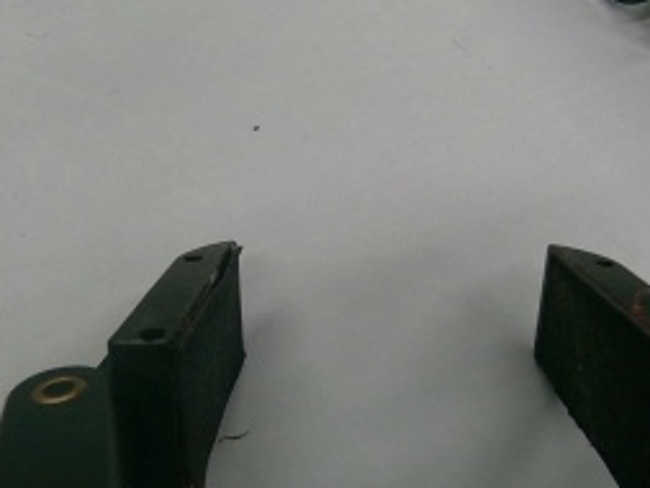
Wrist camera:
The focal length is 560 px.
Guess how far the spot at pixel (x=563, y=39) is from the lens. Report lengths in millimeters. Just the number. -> 154
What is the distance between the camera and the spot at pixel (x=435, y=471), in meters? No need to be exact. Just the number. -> 0.10
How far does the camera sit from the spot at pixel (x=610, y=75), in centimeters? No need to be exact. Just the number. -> 15
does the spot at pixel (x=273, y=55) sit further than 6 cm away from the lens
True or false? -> true
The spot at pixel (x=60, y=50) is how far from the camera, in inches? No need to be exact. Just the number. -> 6
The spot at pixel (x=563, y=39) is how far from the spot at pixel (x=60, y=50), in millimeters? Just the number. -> 138
